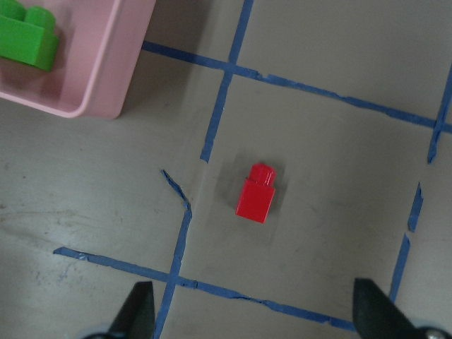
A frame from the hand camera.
What's the move from fingertips to the red block seen at (x=256, y=194), per gripper axis in centimeters? Round it. Write numbers in words.

two centimetres right, then one centimetre up, then seventeen centimetres forward

